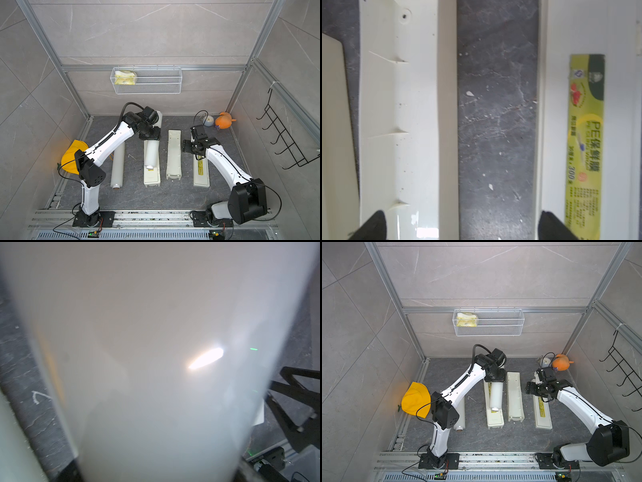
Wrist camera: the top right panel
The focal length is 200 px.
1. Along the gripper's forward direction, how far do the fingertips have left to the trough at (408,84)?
~7.1in
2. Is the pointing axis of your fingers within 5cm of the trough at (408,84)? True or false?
false
